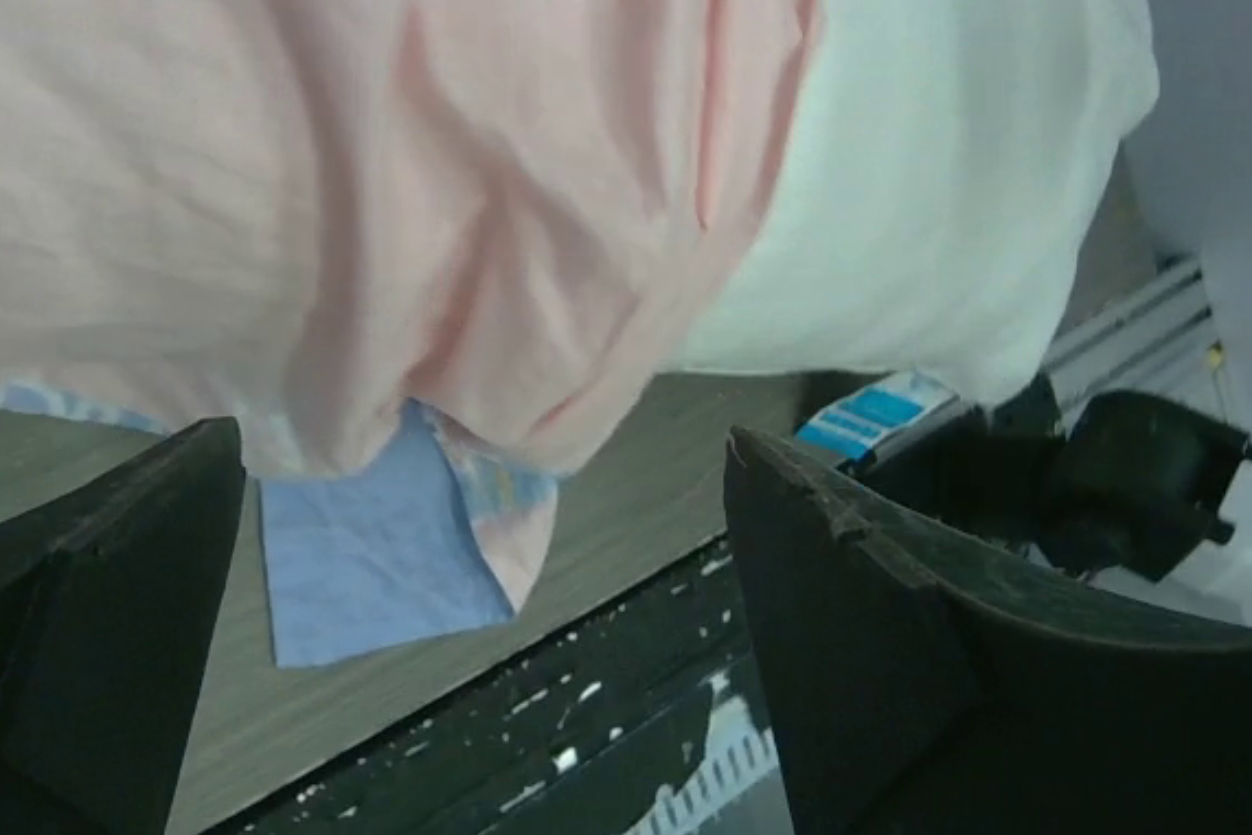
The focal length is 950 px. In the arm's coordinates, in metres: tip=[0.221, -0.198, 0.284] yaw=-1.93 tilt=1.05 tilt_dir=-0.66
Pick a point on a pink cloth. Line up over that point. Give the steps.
Pink cloth: pixel (202, 108)
Spot straight below the gripper: (190, 437)
Error right in the picture ≈ -0.031 m
Error up in the picture ≈ 0.076 m
Picture right, in the arm's axes = (cos(yaw), sin(yaw)) = (cos(-1.93), sin(-1.93)) = (-0.352, -0.936)
Picture up, in the arm's axes = (-sin(yaw), cos(yaw)) = (0.936, -0.352)
Move = error right × picture right + error up × picture up = -0.031 × (-0.352, -0.936) + 0.076 × (0.936, -0.352) = (0.082, 0.002) m
New position = tip + move = (0.221, -0.198) + (0.082, 0.002) = (0.303, -0.196) m
Length of the move = √(0.082² + 0.002²) = 0.082 m
Lined up already (within 0.02 m)? 0.082 ≥ 0.02, so no
